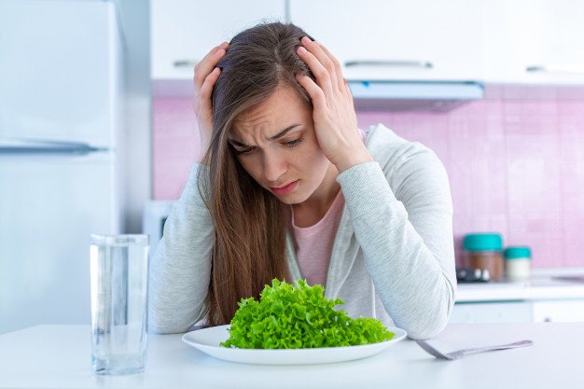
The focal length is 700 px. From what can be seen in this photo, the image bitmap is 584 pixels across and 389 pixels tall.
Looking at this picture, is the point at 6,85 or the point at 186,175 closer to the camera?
the point at 6,85

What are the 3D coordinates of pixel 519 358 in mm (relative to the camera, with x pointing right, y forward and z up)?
(276, 849, -200)

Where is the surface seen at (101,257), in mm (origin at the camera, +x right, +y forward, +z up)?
(-205, 750, -68)

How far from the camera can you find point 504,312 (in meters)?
2.39

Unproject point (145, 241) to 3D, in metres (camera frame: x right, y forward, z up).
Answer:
(-0.16, 0.76, -0.05)

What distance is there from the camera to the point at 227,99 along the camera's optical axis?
1.24m

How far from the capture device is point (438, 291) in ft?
3.67

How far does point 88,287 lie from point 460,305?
1222 mm

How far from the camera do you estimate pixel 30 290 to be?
2189mm

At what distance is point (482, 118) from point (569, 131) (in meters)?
0.41

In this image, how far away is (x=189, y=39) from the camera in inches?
97.7

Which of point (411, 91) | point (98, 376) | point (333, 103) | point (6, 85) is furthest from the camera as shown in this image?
point (411, 91)

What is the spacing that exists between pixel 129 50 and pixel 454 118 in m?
1.40

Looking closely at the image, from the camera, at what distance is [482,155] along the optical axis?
3027 mm

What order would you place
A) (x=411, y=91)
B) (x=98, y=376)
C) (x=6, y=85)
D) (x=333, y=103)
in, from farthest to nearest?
(x=411, y=91) → (x=6, y=85) → (x=333, y=103) → (x=98, y=376)

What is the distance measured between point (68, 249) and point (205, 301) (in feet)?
3.28

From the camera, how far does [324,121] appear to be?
4.12ft

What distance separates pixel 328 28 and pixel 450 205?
1.41m

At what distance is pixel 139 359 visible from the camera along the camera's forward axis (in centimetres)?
77

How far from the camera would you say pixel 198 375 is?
0.77 m

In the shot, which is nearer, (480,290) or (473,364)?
(473,364)

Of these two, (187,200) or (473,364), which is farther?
(187,200)

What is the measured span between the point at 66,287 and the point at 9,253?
0.67ft
